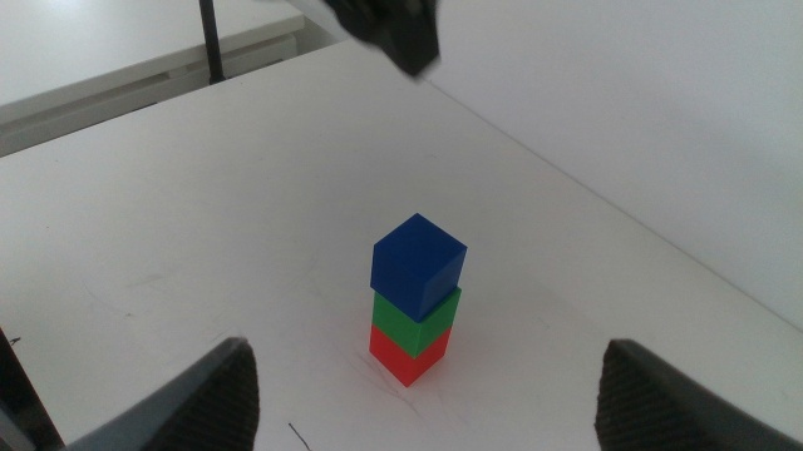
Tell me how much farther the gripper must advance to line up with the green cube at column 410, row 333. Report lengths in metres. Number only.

0.281

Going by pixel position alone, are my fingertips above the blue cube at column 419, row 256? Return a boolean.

False

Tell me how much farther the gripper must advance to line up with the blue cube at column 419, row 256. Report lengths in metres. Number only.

0.266

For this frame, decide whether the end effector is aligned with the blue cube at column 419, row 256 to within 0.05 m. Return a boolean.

False

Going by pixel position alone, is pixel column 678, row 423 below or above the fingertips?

Below

